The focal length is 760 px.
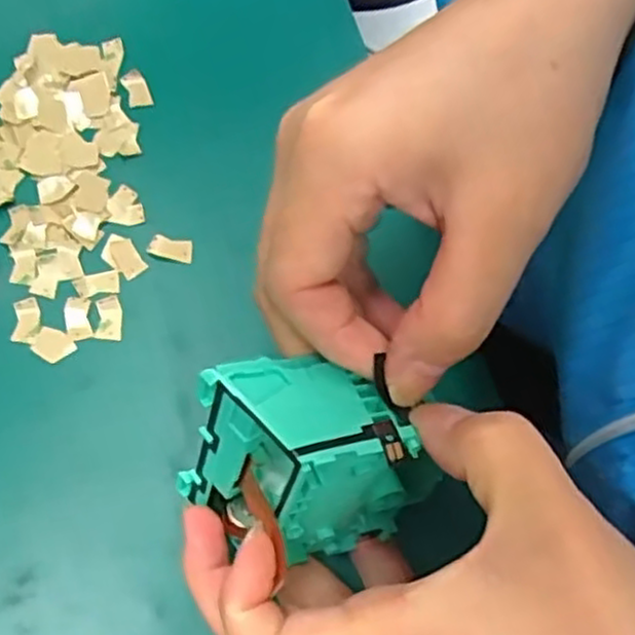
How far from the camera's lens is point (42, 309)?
1.057 feet

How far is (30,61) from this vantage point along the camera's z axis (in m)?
0.37

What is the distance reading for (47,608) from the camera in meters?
0.27

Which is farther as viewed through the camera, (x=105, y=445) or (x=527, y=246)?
(x=105, y=445)

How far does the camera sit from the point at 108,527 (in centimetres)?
28.5

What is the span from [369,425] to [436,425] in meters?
0.02

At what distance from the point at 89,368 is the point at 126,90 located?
0.15 metres

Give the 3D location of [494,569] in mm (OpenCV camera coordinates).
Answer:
(45, 66, 200)

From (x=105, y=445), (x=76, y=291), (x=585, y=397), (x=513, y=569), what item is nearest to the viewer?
(x=513, y=569)

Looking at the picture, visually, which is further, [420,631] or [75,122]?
[75,122]

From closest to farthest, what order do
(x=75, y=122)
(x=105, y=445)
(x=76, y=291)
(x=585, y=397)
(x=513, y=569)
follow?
(x=513, y=569), (x=585, y=397), (x=105, y=445), (x=76, y=291), (x=75, y=122)

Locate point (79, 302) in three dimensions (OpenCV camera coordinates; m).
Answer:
(-0.105, -0.006, 0.326)

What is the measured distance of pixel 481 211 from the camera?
209 mm

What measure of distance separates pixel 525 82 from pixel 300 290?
0.08m

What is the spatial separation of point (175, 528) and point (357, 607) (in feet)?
0.34

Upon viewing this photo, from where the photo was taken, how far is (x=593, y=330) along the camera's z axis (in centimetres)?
25.9

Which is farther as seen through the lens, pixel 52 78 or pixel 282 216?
pixel 52 78

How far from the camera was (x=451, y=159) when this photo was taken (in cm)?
20.5

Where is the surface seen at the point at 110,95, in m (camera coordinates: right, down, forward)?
(-0.102, -0.108, 0.372)

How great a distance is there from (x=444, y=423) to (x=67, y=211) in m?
0.21

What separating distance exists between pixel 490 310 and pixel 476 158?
0.131 feet

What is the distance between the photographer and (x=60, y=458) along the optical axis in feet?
0.96

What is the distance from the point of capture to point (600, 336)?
25.7 centimetres
